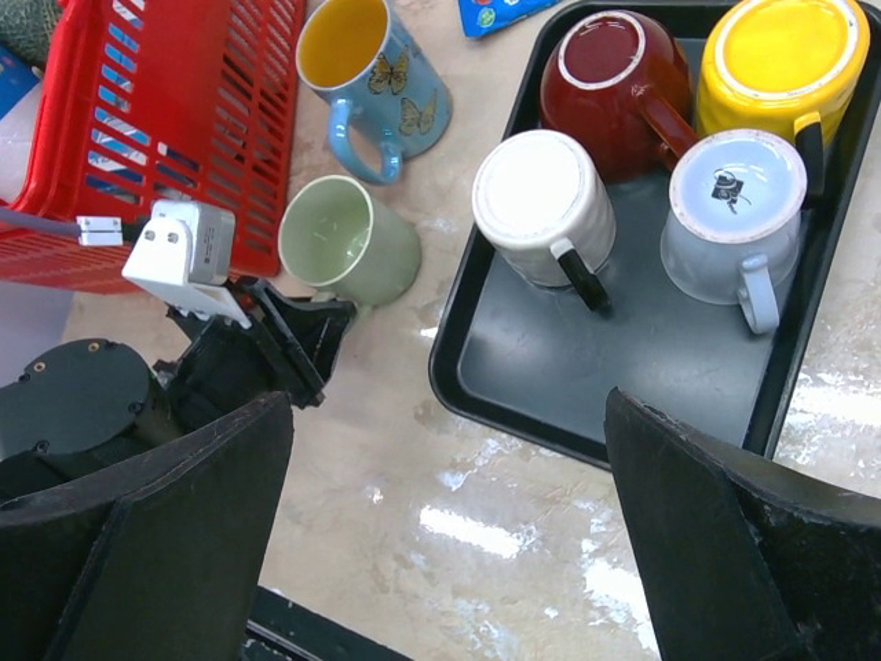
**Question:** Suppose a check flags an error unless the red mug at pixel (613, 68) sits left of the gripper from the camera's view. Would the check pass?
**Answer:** no

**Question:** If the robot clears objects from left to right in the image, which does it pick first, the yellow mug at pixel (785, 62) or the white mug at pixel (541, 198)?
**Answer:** the white mug

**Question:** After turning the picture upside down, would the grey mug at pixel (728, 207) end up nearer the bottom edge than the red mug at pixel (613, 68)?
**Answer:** no

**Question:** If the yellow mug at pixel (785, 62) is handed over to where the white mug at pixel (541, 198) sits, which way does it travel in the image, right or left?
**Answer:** left

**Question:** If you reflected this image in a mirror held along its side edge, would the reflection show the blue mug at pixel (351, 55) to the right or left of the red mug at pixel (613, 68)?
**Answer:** right

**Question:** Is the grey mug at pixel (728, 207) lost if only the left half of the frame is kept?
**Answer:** yes

